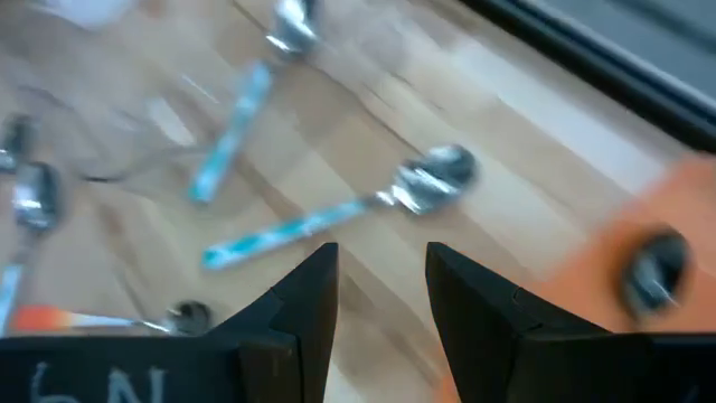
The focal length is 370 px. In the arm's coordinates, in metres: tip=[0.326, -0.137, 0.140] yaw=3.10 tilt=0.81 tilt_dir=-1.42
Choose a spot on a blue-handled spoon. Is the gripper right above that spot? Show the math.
Blue-handled spoon: pixel (335, 218)
Going straight down, the gripper lands at: (414, 318)
Gap right in the picture ≈ -0.052 m
Gap up in the picture ≈ 0.069 m
Picture right, in the arm's axes = (cos(yaw), sin(yaw)) = (cos(3.10), sin(3.10)) = (-0.999, 0.042)
Picture up, in the arm's axes = (-sin(yaw), cos(yaw)) = (-0.042, -0.999)
Move = gap right × picture right + gap up × picture up = -0.052 × (-0.999, 0.042) + 0.069 × (-0.042, -0.999) = (0.049, -0.071) m
Goal = tip + move = (0.326, -0.137) + (0.049, -0.071) = (0.375, -0.208) m
Distance to move = √(0.049² + (-0.071)²) = 0.086 m
Lined up (within 0.02 m)? 0.086 ≥ 0.02, so no
